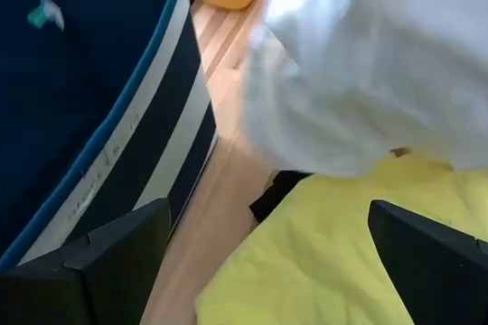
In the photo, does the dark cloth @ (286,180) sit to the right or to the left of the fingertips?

right

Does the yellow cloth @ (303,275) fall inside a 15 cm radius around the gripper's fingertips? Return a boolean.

False

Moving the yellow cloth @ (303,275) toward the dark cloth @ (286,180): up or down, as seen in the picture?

up

